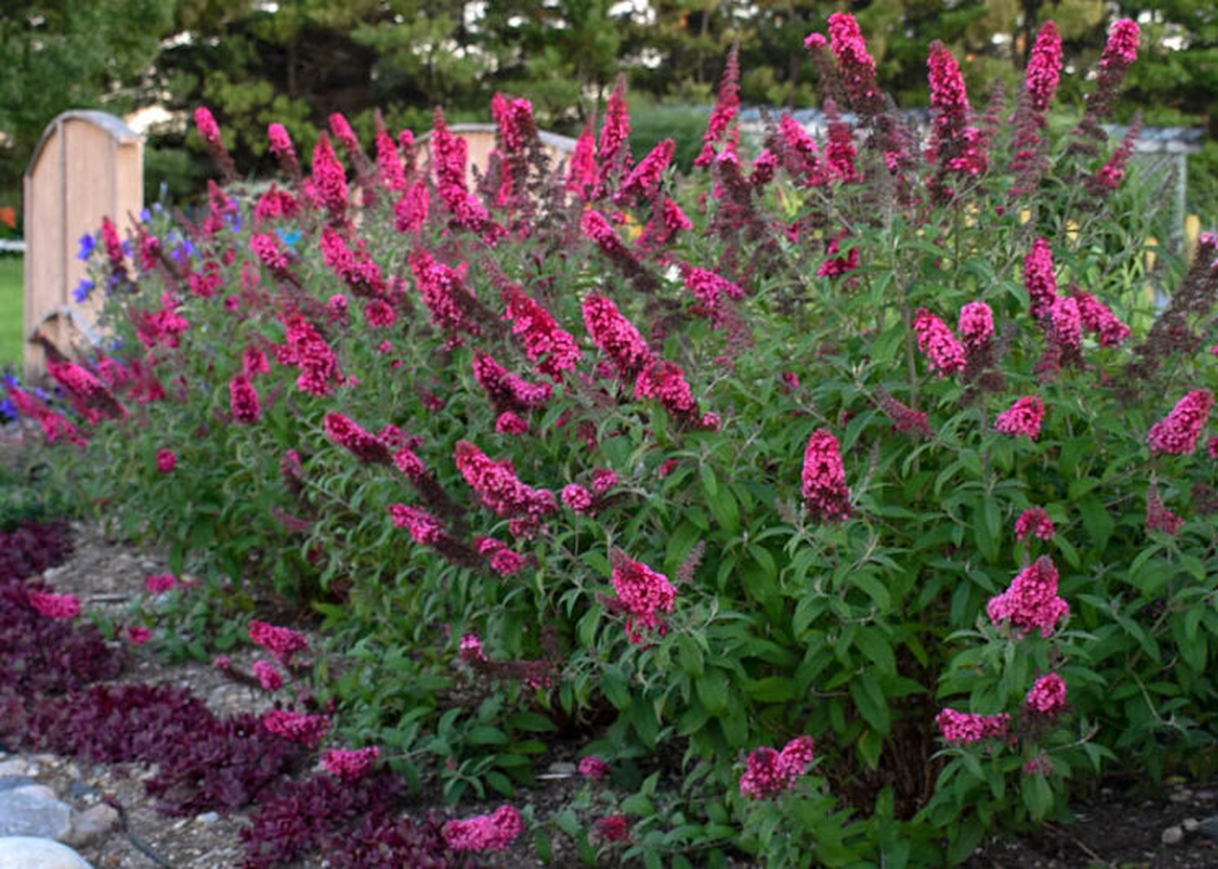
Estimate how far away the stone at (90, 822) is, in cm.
365.6
